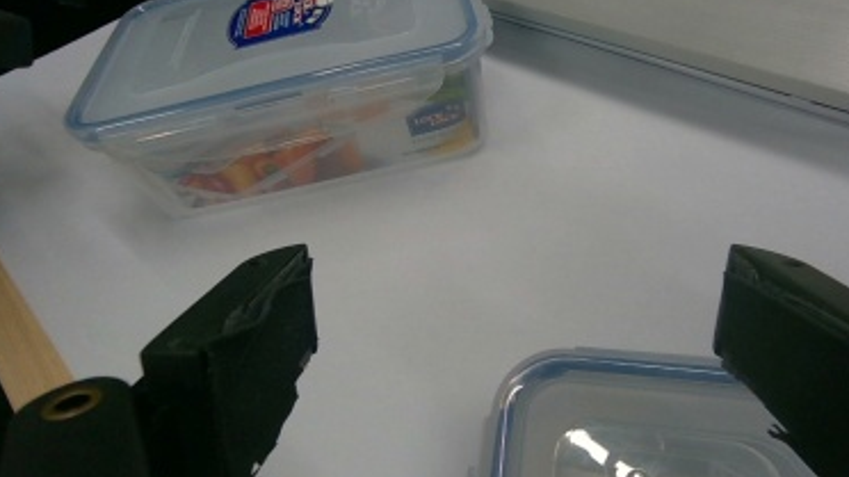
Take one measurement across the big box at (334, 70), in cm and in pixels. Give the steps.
Real span ≈ 19.2 cm
Edge pixels: (70, 126), (492, 37)
Span in pixels = sqrt((492 - 70)^2 + (126 - 37)^2) = 431 px
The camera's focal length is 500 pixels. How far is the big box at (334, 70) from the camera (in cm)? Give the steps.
Distance = focal length * real span / span in pixels = 500 * 19.2 / 431 = 22.3 cm
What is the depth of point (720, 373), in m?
0.129
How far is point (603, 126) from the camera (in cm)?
26.6
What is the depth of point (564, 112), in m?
0.277
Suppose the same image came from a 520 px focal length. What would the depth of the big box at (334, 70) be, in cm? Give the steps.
Distance = focal length * real span / span in pixels = 520 * 19.2 / 431 = 23.2 cm
